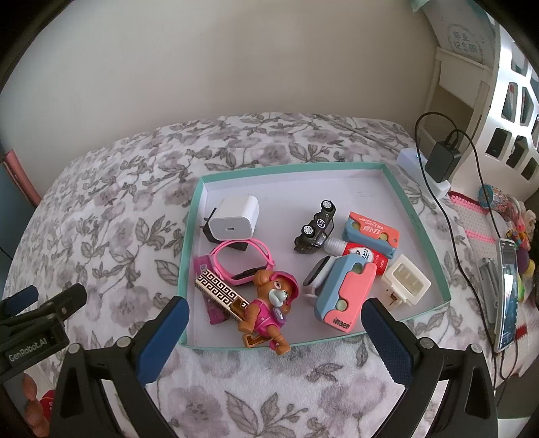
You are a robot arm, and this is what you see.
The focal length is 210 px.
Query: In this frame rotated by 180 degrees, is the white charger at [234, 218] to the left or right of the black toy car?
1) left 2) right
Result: 2
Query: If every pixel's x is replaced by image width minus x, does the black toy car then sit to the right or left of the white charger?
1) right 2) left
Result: 2
